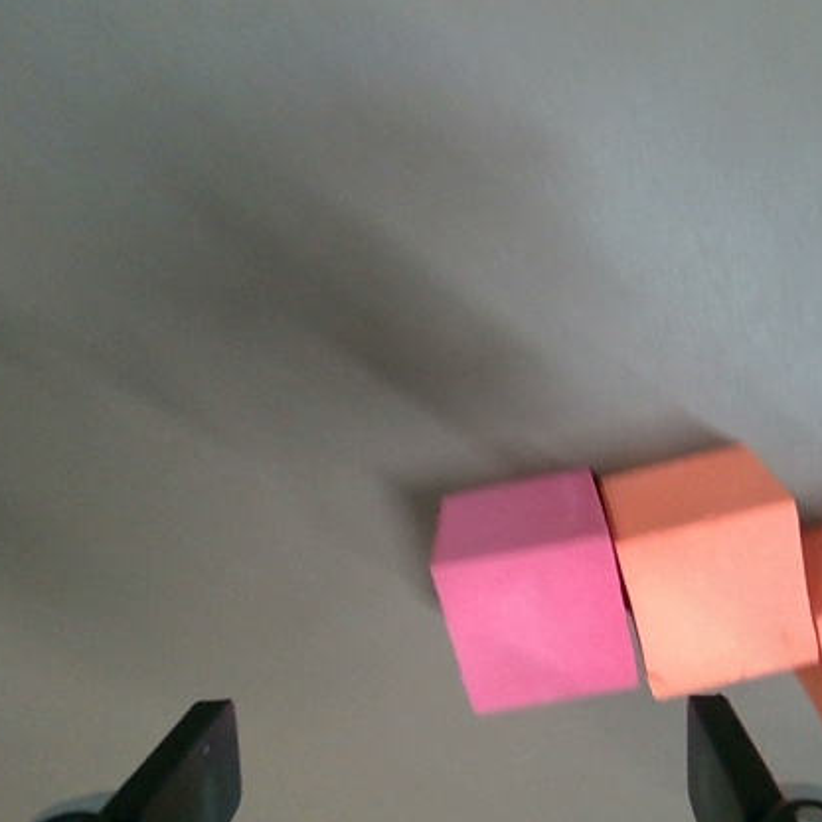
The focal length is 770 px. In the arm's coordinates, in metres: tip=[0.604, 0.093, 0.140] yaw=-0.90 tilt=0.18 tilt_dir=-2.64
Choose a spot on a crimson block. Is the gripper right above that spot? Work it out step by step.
Crimson block: at (532, 591)
Where the gripper would land: (493, 476)
Gap right in the picture: about 0.015 m
Gap up in the picture: about -0.020 m
Picture right, in the arm's axes = (cos(yaw), sin(yaw)) = (cos(-0.90), sin(-0.90)) = (0.622, -0.783)
Picture up, in the arm's axes = (-sin(yaw), cos(yaw)) = (0.783, 0.622)
Move = gap right * picture right + gap up * picture up = 0.015 * (0.622, -0.783) + (-0.020) * (0.783, 0.622) = (-0.006, -0.024) m
Target = tip + move = (0.604, 0.093) + (-0.006, -0.024) = (0.598, 0.069) m
Length of the move = sqrt((-0.006)^2 + (-0.024)^2) = 0.025 m
Lined up (within 0.02 m)? 0.025 >= 0.02, so no
